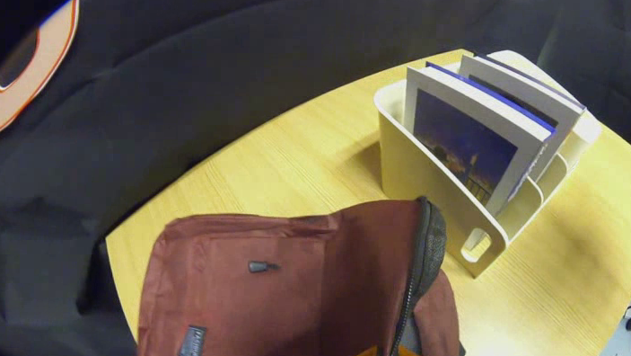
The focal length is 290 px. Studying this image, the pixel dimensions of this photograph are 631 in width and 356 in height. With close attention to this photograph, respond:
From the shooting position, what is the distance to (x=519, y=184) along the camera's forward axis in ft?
0.795

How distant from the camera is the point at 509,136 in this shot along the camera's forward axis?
0.219 m

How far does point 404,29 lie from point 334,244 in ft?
1.968

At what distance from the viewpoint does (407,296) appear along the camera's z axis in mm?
128

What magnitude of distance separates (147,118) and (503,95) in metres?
0.514

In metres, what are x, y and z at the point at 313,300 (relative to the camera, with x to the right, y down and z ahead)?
(-0.006, 0.157, 0.302)

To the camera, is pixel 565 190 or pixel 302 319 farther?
pixel 565 190

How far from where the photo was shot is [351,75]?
66.4 centimetres

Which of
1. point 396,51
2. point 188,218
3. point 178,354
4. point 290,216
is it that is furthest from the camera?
point 396,51

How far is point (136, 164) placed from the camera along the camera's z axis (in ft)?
1.513

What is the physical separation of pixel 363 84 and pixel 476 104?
494mm

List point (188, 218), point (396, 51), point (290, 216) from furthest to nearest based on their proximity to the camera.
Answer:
point (396, 51) → point (290, 216) → point (188, 218)

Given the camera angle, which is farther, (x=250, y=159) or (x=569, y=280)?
(x=250, y=159)

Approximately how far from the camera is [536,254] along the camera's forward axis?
33.7cm

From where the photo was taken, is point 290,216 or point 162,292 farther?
point 290,216

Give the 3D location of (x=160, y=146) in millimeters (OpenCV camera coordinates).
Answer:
(-286, -80, 475)

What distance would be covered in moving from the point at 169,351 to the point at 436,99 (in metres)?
0.443

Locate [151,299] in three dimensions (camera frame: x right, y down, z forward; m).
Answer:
(-0.225, 0.158, 0.302)

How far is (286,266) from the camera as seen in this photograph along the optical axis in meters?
0.328

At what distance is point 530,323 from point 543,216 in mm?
218

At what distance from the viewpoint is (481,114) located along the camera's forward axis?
0.775 ft

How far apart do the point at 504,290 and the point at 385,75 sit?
2.106 ft

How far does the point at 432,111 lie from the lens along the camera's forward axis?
0.296 meters
